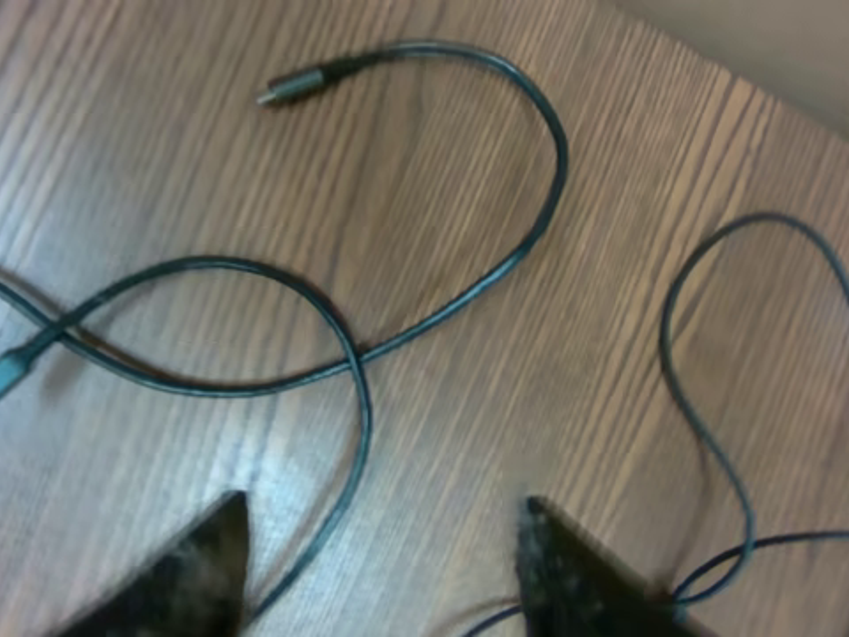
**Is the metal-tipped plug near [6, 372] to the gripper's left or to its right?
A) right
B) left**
B) left

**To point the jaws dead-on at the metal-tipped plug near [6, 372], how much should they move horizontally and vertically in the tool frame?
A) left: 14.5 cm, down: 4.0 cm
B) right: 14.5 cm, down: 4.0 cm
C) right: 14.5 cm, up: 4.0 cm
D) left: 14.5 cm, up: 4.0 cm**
A) left: 14.5 cm, down: 4.0 cm

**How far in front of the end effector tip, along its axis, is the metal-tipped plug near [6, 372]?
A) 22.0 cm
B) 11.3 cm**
B) 11.3 cm

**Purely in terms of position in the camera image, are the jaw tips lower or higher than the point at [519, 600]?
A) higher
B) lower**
A) higher

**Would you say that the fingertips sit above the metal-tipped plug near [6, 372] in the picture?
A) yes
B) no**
B) no

